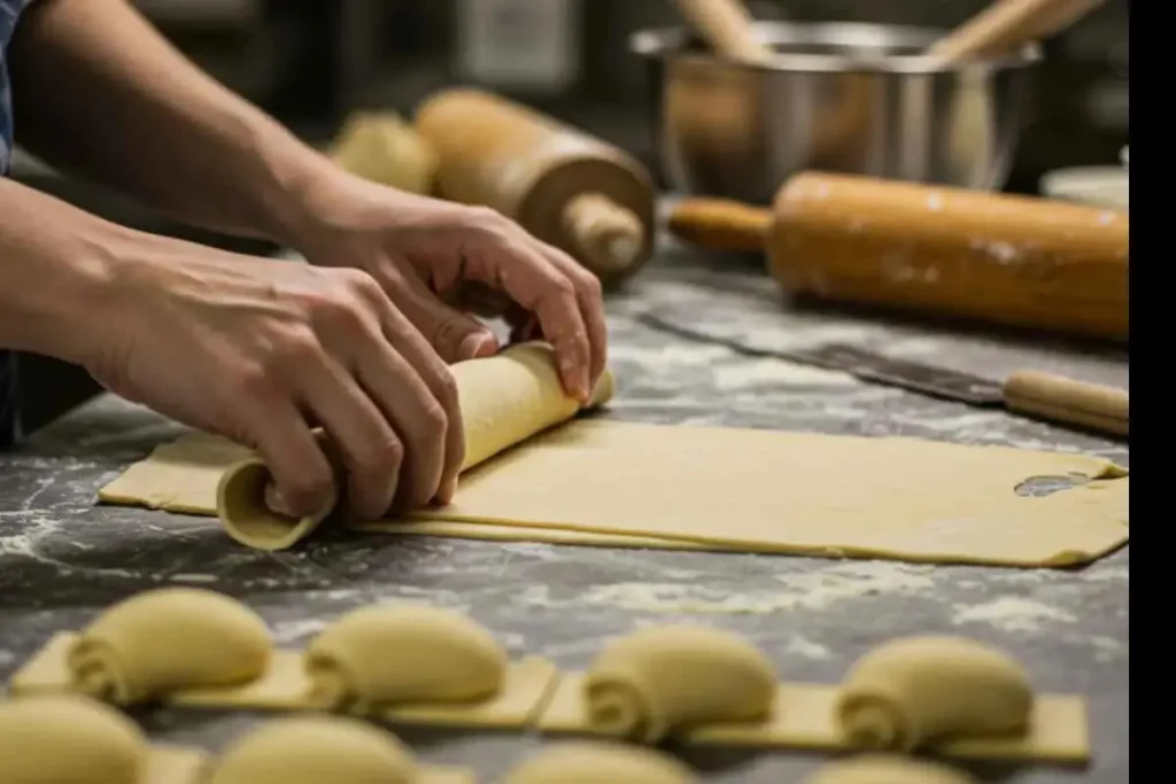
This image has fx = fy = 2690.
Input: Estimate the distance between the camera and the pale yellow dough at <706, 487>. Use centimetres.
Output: 115.5 centimeters.
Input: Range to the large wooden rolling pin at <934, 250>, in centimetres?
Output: 145.3 centimeters.
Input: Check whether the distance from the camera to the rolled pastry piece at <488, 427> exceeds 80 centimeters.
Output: Yes.
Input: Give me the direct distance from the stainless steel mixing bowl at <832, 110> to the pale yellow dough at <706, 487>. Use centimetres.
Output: 51.0 centimeters.
